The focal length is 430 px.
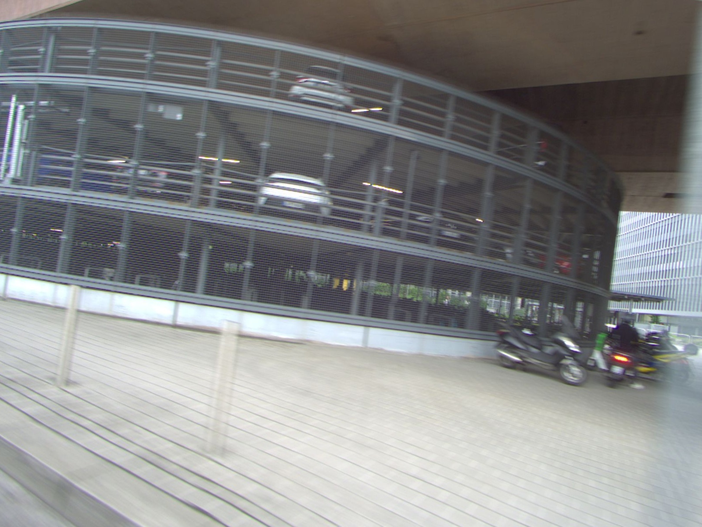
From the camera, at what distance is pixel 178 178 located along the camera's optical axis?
31.7 ft

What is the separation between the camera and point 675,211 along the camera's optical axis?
22.6 meters

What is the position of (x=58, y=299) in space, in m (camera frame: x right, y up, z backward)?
(-6.58, -0.79, -9.84)

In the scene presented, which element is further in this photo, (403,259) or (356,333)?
(403,259)

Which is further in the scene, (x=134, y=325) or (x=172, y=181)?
(x=172, y=181)

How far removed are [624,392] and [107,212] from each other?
1281 cm

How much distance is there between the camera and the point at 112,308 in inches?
380

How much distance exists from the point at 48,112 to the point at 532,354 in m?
13.0

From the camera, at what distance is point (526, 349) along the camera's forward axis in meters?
9.54

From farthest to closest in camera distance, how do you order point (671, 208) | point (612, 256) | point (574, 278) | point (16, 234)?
point (671, 208) → point (612, 256) → point (574, 278) → point (16, 234)

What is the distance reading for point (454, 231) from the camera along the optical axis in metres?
10.9

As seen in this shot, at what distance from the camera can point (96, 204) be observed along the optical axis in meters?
9.82

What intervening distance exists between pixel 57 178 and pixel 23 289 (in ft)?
8.52

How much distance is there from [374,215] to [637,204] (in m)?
19.1

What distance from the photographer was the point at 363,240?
10040mm

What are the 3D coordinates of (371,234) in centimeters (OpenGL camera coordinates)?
(49, 65, -1025)

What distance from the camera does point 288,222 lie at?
1001cm

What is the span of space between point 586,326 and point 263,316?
10.7 metres

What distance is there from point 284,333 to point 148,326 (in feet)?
9.06

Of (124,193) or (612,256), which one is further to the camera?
(612,256)

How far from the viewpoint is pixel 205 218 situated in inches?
380

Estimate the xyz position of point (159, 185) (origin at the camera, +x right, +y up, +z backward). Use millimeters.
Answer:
(-4719, 1831, -10801)

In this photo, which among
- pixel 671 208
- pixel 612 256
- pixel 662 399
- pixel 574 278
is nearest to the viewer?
pixel 662 399
